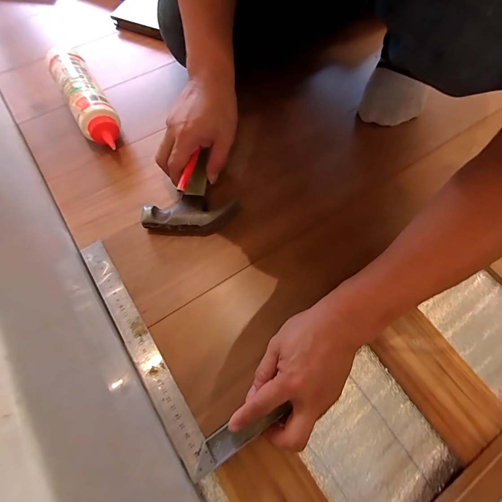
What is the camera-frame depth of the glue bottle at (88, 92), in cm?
47.1
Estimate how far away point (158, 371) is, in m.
0.352
